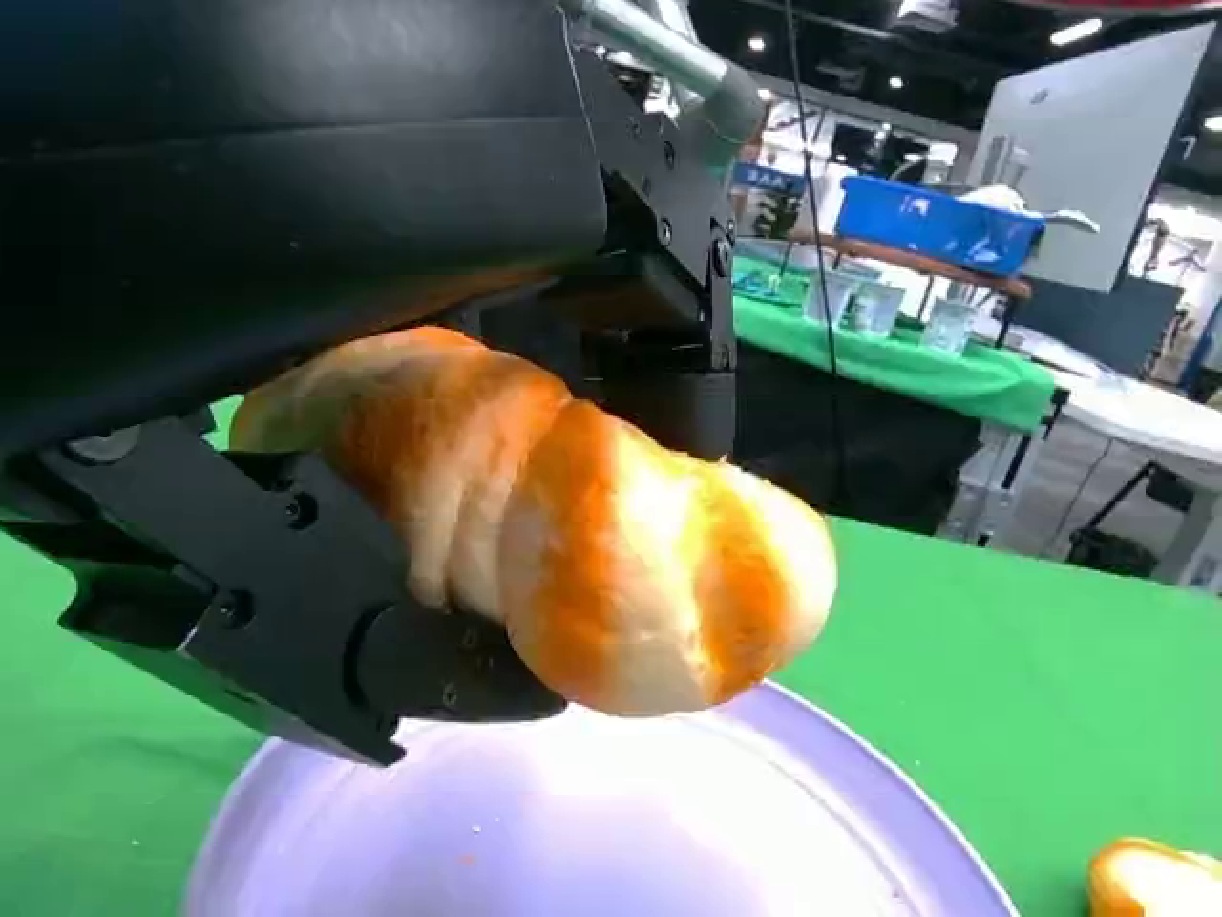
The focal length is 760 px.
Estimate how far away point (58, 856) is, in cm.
16.9
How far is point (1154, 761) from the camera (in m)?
0.303
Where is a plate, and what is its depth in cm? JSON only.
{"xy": [575, 841], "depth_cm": 20.0}
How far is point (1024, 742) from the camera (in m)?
0.299
